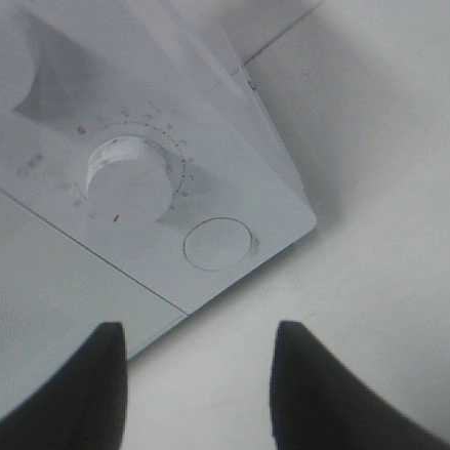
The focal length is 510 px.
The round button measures 35 mm across.
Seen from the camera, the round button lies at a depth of 261 mm.
